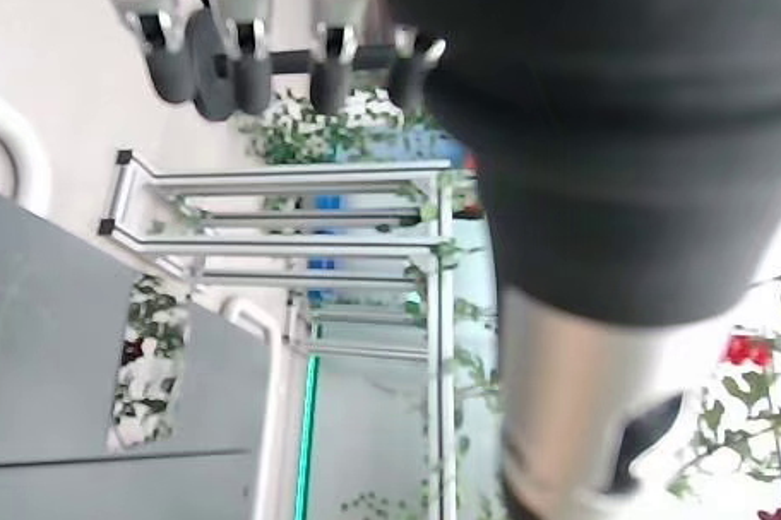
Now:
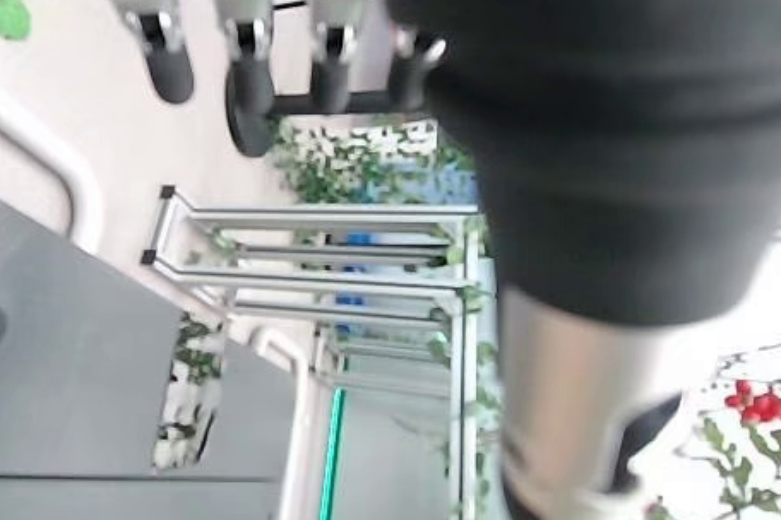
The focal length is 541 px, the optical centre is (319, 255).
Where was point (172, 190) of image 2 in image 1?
[129, 155]
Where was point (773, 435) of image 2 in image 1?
[744, 377]
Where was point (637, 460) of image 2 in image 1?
on the gripper
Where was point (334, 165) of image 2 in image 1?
[302, 128]
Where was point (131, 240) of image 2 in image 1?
[86, 208]
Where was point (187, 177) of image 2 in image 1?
[145, 141]
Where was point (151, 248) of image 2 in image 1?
[109, 217]
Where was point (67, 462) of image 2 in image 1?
[2, 446]
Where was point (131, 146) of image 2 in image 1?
[79, 106]
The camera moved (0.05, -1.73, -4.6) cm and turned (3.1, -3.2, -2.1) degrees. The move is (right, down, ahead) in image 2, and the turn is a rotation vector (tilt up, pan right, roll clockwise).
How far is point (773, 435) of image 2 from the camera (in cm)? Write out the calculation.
Match in image 1: (744, 377)
Lens distortion: too large to triangulate
Depth: about 94.1 cm
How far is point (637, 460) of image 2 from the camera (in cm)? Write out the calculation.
Match in image 1: it moves with the camera, so can't triangulate
Depth: about 9.5 cm
